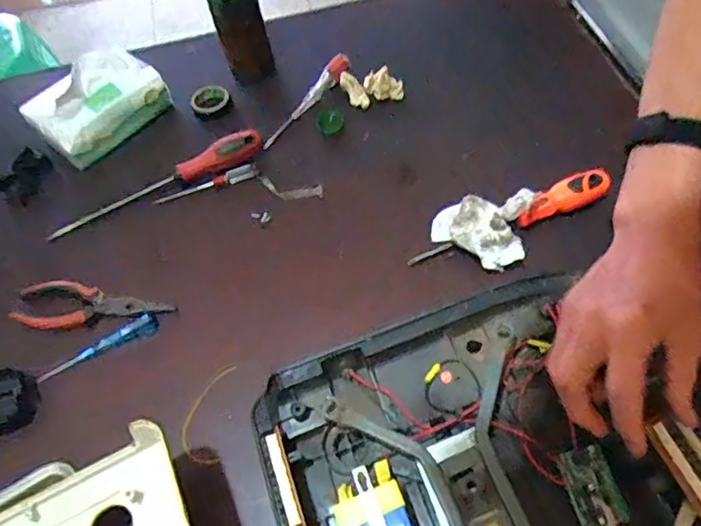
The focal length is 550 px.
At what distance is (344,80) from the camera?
679mm

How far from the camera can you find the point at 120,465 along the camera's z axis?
1.378 feet

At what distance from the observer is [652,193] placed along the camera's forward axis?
1.245 ft

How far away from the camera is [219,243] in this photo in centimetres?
62.2

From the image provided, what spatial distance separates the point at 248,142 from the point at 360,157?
13.1 centimetres

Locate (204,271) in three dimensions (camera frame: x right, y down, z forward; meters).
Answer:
(-0.163, 0.009, 0.625)

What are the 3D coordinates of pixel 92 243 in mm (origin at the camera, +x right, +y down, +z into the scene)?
(-287, -23, 628)

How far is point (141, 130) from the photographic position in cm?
69.5

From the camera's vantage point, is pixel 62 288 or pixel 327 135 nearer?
pixel 62 288

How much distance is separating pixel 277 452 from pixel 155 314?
20.7cm

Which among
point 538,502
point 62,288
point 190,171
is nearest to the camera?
point 538,502

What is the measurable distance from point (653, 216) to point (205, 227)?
0.451 metres

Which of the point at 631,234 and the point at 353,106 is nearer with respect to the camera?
the point at 631,234

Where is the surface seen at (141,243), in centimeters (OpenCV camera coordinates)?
(-23.3, -2.3, 62.7)

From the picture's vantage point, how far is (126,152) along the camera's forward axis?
695mm

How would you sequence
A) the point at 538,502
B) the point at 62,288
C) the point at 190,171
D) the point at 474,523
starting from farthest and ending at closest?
1. the point at 190,171
2. the point at 62,288
3. the point at 538,502
4. the point at 474,523

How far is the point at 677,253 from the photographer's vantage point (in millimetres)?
364

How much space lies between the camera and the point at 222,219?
62.3 cm

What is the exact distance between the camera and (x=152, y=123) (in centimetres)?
70.3

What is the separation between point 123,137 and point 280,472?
1.545ft

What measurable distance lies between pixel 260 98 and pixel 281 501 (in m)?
0.562

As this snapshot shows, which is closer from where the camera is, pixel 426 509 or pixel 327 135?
pixel 426 509

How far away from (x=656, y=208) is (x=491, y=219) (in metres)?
0.167
